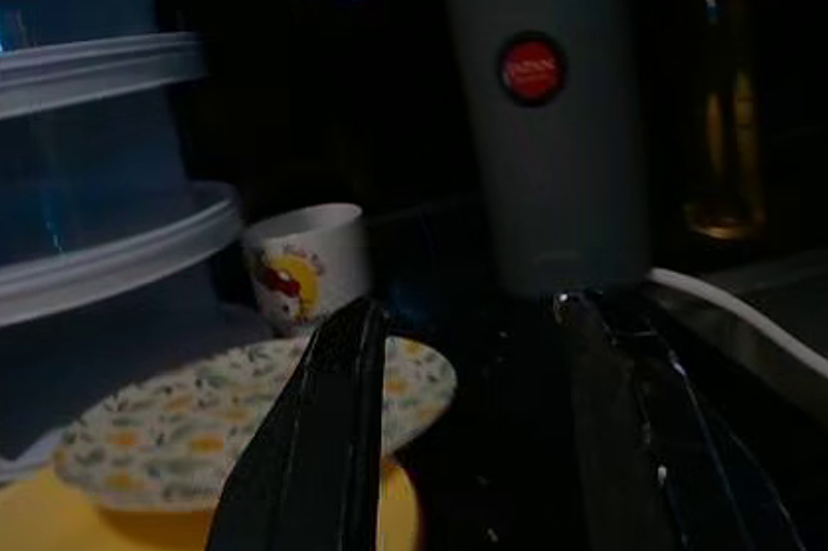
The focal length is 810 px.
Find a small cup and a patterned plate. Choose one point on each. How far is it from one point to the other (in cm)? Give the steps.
Small cup: at (305, 253), depth ≈ 52.7 cm
Patterned plate: at (157, 447), depth ≈ 37.5 cm
Gap across the image ≈ 9.5 cm
Depth gap = 52.7 − 37.5 = 15.2 cm
Distance = √(gap across the image² + depth gap²) = √(9.5² + 15.2²) = 17.9 cm
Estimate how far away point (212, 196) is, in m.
0.52
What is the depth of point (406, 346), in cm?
44.4
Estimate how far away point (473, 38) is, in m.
0.52
